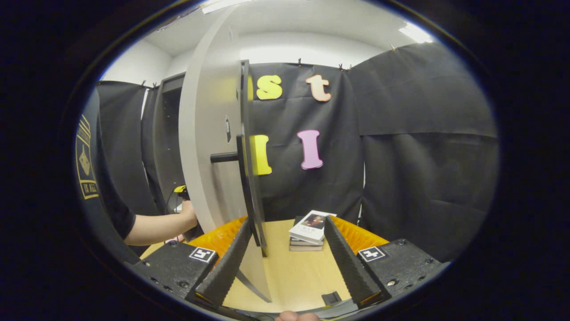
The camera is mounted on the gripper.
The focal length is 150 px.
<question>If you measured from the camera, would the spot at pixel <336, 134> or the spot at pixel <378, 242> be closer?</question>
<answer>the spot at pixel <378, 242></answer>
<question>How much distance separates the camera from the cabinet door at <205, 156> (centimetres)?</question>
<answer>approx. 10.6 cm</answer>
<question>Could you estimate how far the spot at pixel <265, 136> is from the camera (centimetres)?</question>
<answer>approx. 84.2 cm</answer>
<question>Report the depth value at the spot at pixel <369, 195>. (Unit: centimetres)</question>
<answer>approx. 91.3 cm</answer>
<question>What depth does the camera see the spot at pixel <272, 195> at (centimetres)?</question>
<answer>approx. 81.1 cm</answer>
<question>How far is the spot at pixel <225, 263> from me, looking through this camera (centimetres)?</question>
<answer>approx. 6.3 cm</answer>
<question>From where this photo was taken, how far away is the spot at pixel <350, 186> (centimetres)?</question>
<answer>approx. 94.3 cm</answer>
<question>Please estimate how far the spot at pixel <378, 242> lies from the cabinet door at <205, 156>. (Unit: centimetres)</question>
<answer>approx. 16.2 cm</answer>
